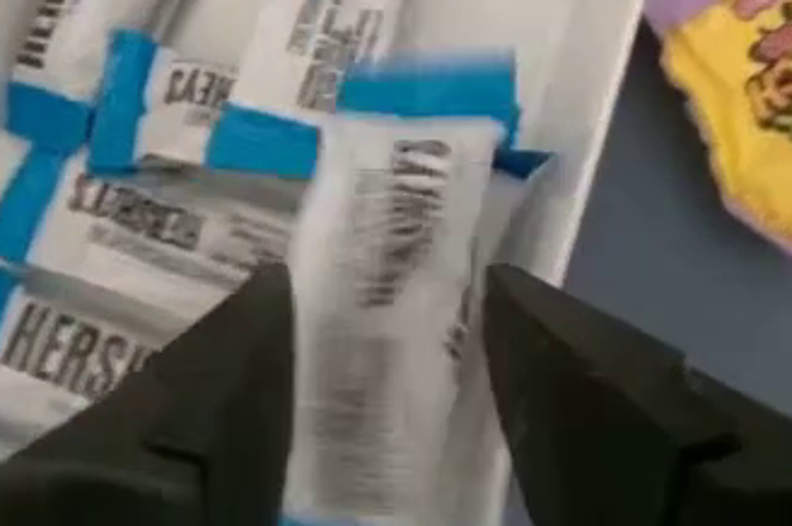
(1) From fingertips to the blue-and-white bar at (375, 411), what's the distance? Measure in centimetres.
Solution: About 2.7 centimetres.
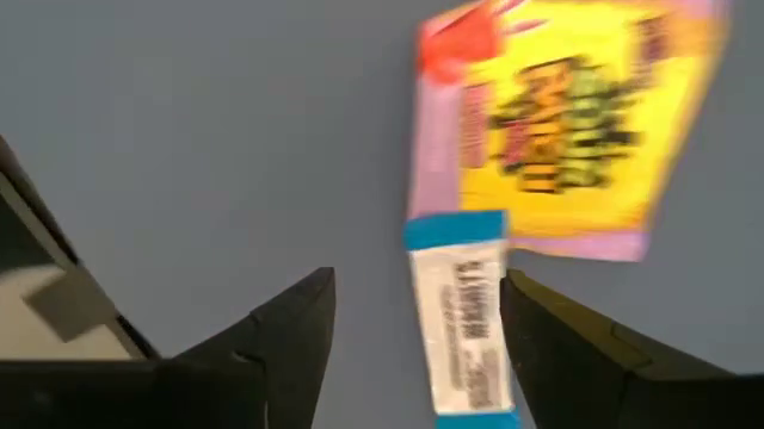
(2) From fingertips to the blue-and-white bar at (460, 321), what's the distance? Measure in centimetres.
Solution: About 4.0 centimetres.
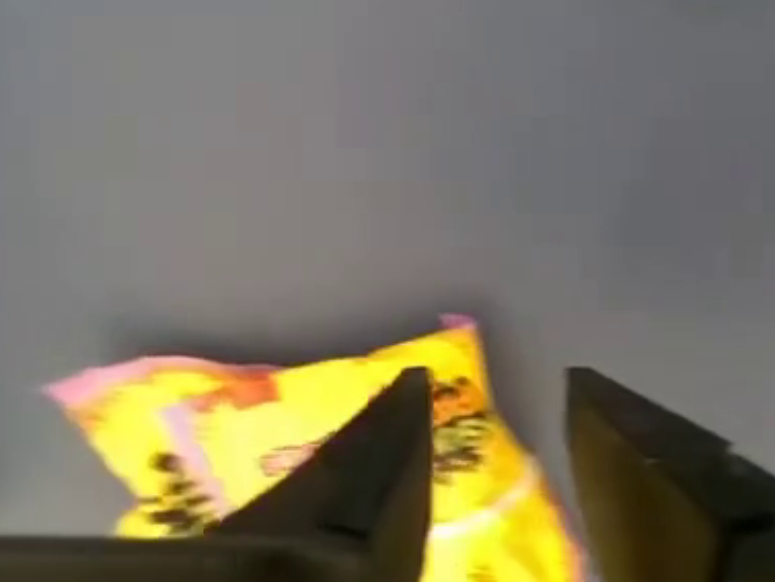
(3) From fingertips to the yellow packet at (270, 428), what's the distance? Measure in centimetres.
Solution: About 4.8 centimetres.
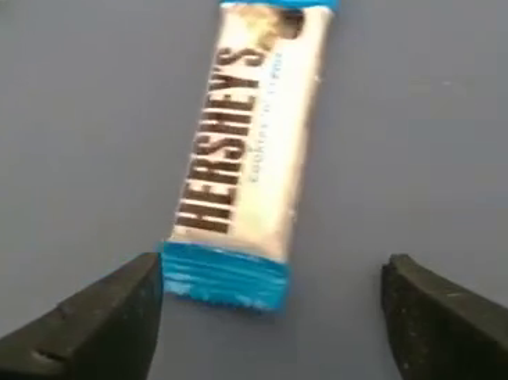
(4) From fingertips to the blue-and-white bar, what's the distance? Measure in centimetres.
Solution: About 3.5 centimetres.
